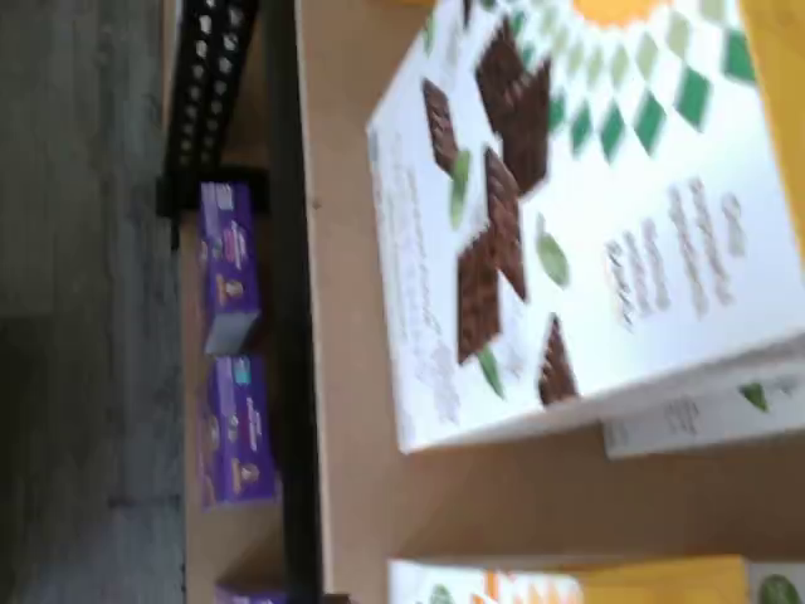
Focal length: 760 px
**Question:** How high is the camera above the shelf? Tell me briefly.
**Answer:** It's 285 millimeters up.

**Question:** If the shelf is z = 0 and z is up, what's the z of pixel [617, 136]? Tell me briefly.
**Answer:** It's 163 millimeters up.

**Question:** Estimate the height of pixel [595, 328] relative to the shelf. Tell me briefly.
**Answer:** Its height is 143 millimeters.

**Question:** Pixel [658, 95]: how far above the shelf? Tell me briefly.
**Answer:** It's 177 millimeters up.

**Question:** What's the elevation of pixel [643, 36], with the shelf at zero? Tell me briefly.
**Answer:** Its height is 176 millimeters.

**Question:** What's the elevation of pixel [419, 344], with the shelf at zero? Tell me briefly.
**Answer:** Its height is 37 millimeters.

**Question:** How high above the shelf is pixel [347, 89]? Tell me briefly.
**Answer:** Its height is 0 millimeters.

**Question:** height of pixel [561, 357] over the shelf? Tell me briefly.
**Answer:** Its height is 127 millimeters.

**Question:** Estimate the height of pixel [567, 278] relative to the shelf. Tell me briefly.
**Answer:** It's 136 millimeters up.

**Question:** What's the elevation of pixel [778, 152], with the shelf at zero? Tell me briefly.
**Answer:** Its height is 199 millimeters.

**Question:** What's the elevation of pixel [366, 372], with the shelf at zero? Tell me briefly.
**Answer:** It's 0 millimeters up.

